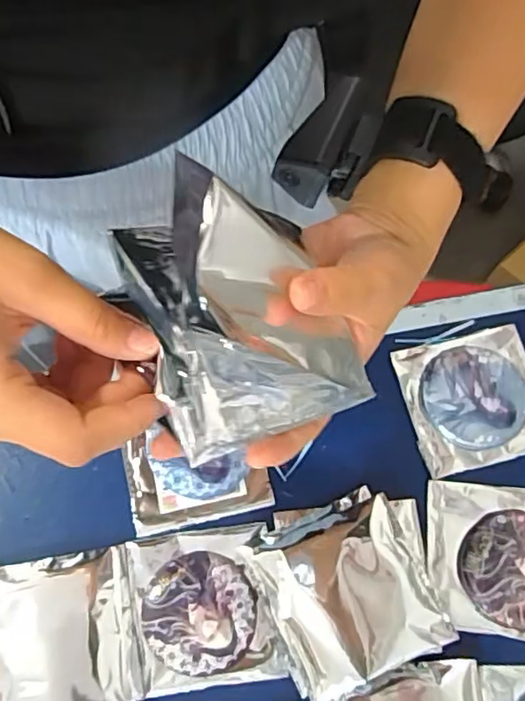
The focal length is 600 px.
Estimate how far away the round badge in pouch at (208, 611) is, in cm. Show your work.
Endpoints: (192, 534), (216, 687)
Physical size ≈ 9.9 cm
Size in the image = √((216 − 192)² + (687 − 534)²) = 155 px
Depth = focal length × physical size / size in the image = 600 × 9.9 / 155 = 38.3 cm
